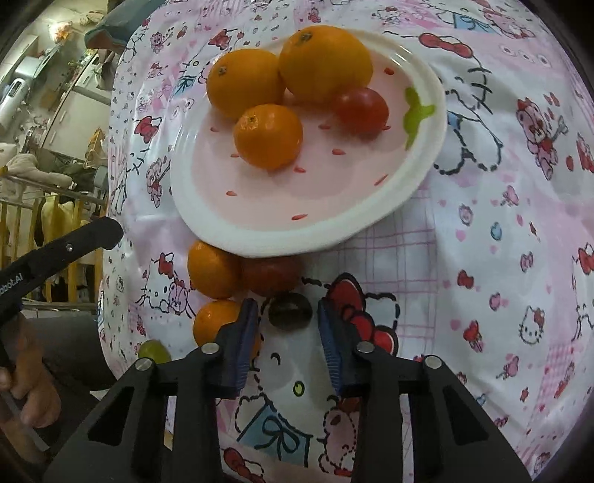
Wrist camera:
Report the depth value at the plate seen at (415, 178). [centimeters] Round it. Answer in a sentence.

Along the camera's viewing axis, the plate seen at (415, 178) is 8 cm out.

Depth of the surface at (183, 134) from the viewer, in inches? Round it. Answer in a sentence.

Looking through the camera, the surface at (183, 134) is about 7 in away.

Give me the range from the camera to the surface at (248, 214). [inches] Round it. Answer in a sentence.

The camera sees the surface at (248, 214) at a depth of 6 in.

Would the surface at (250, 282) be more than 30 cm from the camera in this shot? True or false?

False.

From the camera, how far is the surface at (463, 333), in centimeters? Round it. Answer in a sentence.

From where the picture was taken, the surface at (463, 333) is about 8 cm away.

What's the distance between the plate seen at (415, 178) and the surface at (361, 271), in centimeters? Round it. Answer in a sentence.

The 3D distance between the plate seen at (415, 178) and the surface at (361, 271) comes to 5 cm.

